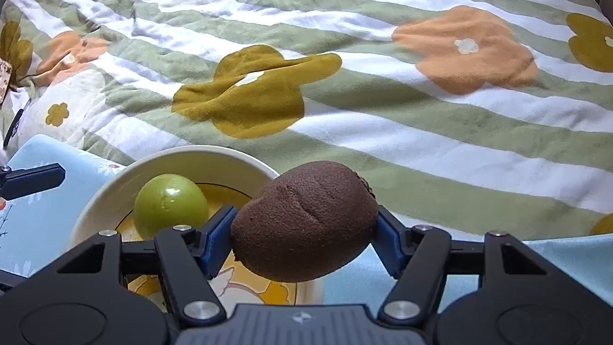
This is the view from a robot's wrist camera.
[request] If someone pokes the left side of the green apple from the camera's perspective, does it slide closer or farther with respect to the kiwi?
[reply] closer
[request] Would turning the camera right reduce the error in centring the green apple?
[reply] no
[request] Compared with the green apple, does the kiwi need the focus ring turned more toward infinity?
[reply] no
